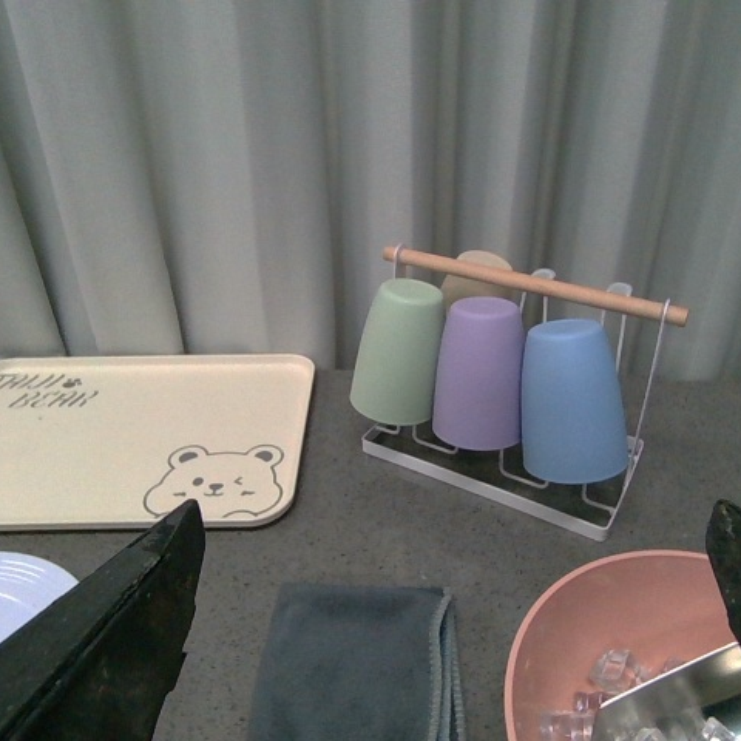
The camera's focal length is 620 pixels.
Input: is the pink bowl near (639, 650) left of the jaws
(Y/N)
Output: N
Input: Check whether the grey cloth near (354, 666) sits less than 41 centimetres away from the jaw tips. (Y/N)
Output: Y
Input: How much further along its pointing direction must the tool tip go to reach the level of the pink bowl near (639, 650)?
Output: 5.9 inches
